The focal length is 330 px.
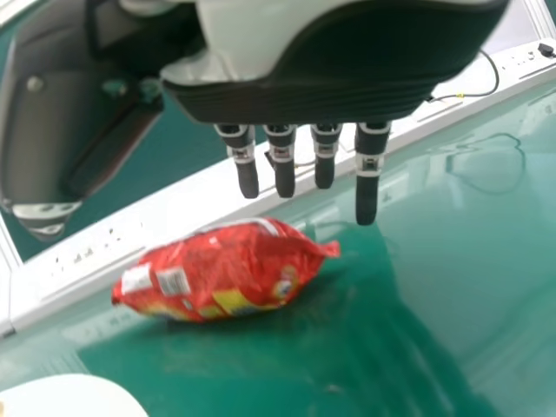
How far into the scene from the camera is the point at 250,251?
0.161 metres

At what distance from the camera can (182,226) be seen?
0.440 metres

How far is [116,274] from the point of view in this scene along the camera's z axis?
405 mm

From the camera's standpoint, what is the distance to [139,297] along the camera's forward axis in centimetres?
20.1

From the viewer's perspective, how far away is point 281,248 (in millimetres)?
168
